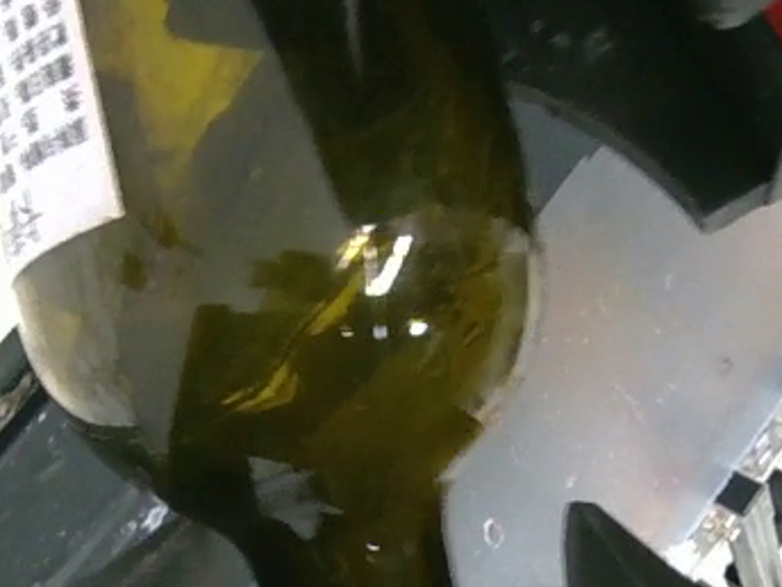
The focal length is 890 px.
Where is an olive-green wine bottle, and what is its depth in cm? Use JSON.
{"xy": [230, 53], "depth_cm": 10.1}
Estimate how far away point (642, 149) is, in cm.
15.4
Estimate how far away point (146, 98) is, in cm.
10.0
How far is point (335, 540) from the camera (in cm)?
11.3
